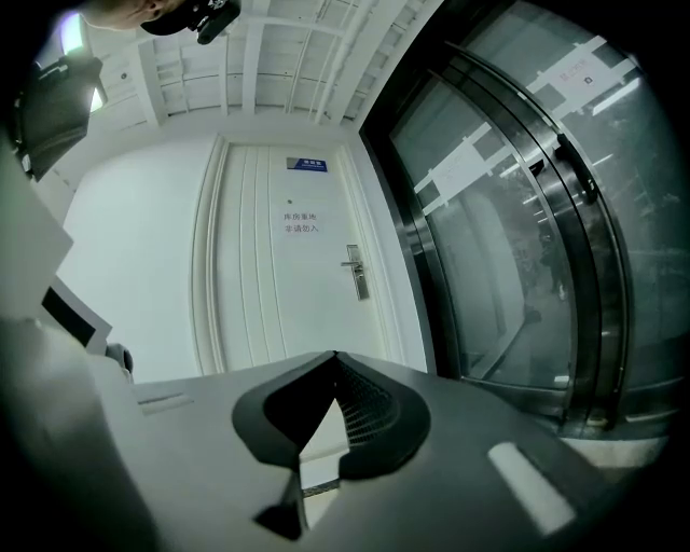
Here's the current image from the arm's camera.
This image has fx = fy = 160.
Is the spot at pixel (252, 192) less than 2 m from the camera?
yes
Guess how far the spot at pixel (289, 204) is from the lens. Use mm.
936 mm
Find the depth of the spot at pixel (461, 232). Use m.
0.814 m
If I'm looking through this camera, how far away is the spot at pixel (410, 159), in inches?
41.5 in
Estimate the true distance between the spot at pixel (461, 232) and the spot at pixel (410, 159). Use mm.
704 mm
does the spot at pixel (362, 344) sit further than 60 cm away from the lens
yes
